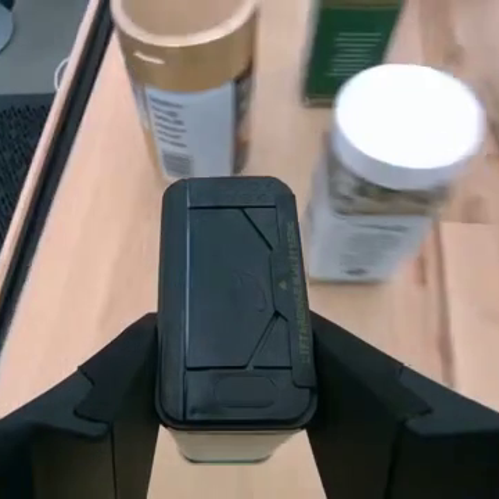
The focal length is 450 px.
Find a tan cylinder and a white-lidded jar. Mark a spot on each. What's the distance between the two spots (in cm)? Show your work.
Tan cylinder: pixel (185, 36), depth ≈ 16.7 cm
White-lidded jar: pixel (406, 133), depth ≈ 14.4 cm
Gap across the image ≈ 8.3 cm
Depth gap = 16.7 - 14.4 = 2.3 cm
Distance = √(gap across the image² + depth gap²) = √(8.3² + 2.3²) = 8.6 cm
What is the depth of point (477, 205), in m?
0.409
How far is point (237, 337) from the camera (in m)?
0.088
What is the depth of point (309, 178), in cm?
26.3
